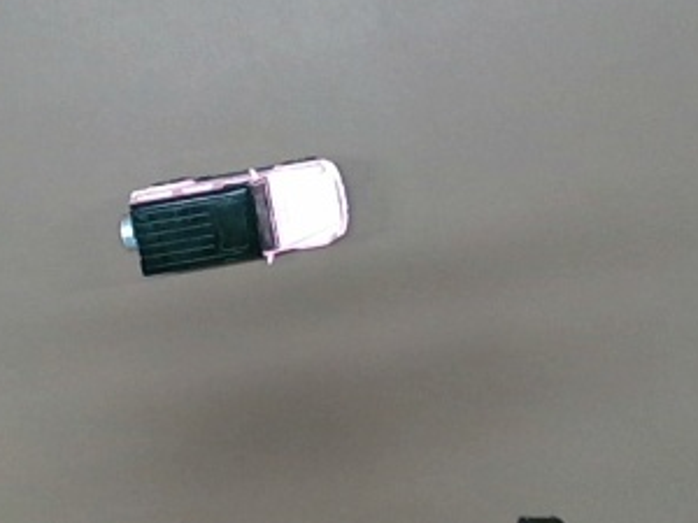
The distance from the camera to the spot at pixel (259, 94) is 53.5cm.
The distance from the camera to the spot at pixel (357, 256) is 55.6cm.
Looking through the camera, the spot at pixel (17, 149) is about 53.7cm away.
From where the picture was taken, the spot at pixel (554, 231) is about 55.6cm away.
The photo places the spot at pixel (673, 194) at a depth of 55.3cm.
